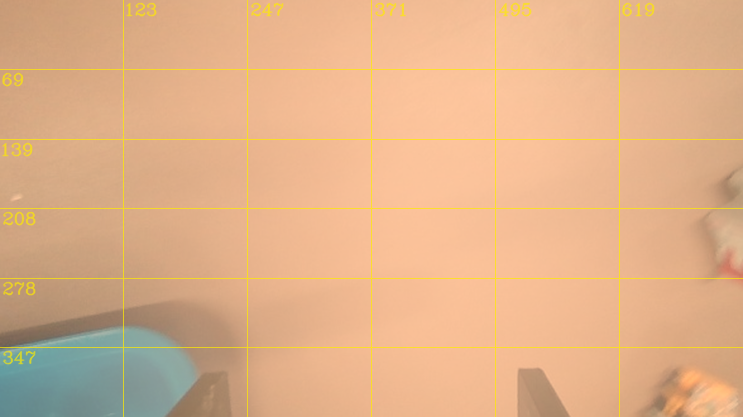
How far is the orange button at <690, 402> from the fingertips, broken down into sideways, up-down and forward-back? 19.2 cm right, 8.4 cm down and 13.1 cm forward in the gripper frame.
